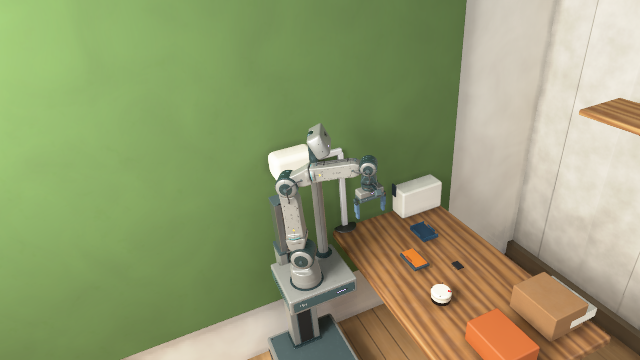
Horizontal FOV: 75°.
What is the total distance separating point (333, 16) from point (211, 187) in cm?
98.0

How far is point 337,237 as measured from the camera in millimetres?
2399

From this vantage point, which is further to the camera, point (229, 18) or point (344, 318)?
point (344, 318)

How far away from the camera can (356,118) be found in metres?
2.168

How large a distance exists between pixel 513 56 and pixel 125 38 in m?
2.102

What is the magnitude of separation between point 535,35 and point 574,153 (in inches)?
30.17

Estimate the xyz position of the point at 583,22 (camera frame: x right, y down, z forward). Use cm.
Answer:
(146.7, -87.7, 231.5)

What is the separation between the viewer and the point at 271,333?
2.689 m

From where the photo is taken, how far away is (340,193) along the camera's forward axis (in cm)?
233.0

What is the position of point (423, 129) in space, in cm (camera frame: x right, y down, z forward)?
(59.3, -28.9, 238.2)

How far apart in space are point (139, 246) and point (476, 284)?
5.332 feet

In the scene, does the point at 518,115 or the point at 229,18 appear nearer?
the point at 229,18

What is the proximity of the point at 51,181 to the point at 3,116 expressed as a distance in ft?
0.990

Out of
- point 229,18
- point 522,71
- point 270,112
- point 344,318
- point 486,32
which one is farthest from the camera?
point 344,318

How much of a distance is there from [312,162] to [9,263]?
1.376m

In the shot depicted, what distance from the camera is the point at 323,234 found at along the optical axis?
2.096 meters

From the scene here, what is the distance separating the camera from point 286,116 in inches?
78.90

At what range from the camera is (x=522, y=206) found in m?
3.115

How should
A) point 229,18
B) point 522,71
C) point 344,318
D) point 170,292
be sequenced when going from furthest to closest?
point 344,318 → point 522,71 → point 170,292 → point 229,18

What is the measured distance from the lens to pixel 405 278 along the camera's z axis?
6.776ft

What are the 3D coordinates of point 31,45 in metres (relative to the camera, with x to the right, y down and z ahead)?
(-1.030, -0.480, 1.486)

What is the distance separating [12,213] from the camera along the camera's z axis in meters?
1.705

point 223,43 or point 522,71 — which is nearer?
point 223,43
